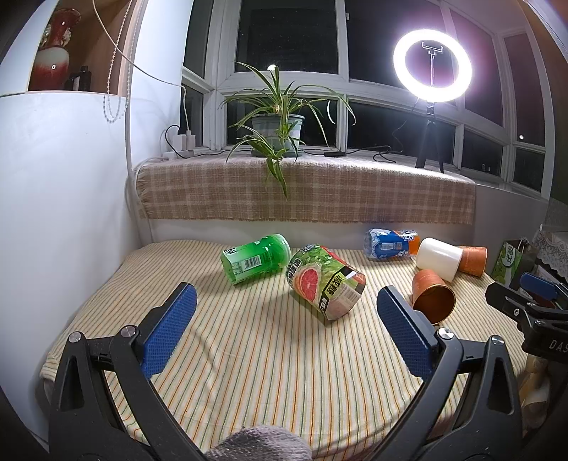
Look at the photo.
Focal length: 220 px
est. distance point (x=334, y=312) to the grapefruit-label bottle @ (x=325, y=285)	0.044 m.
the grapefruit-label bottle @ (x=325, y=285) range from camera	0.275 m.
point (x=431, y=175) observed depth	0.455 m.
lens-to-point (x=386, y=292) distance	0.094 m.
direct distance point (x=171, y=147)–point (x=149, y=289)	0.446 m.
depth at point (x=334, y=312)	0.276 m.
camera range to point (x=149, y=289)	0.333 m.
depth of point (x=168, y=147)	0.614 m.
